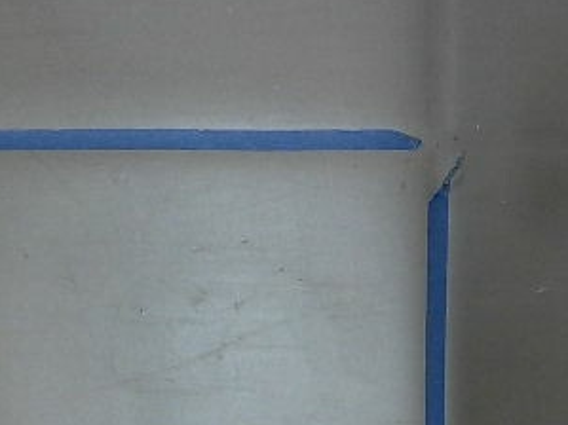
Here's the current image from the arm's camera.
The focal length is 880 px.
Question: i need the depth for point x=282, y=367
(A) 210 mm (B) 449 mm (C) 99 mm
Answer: B

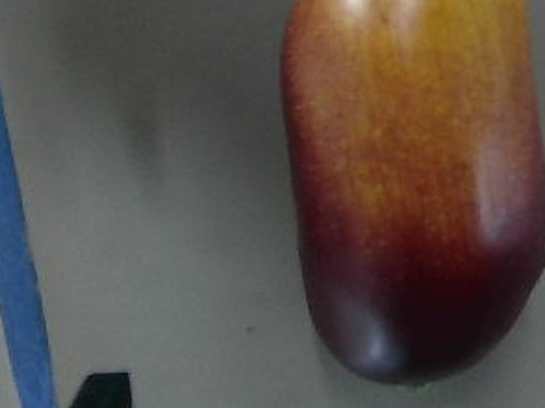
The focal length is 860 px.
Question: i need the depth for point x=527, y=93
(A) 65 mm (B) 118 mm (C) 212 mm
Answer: C

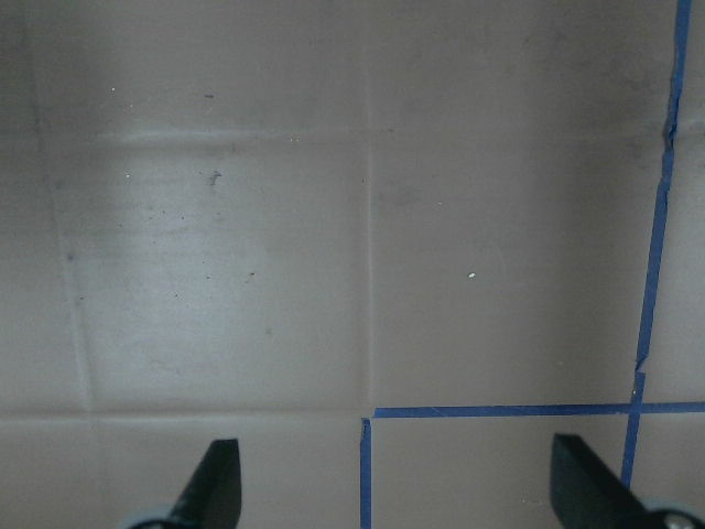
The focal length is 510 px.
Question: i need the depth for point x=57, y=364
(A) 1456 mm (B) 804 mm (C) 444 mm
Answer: C

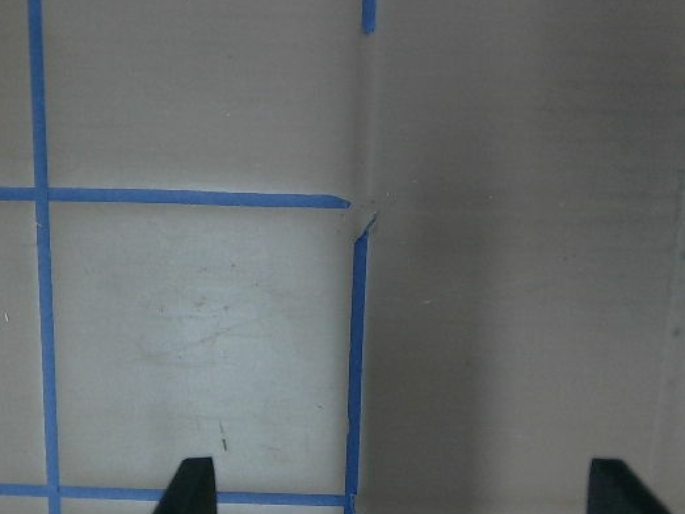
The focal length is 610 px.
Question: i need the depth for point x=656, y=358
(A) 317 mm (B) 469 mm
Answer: B

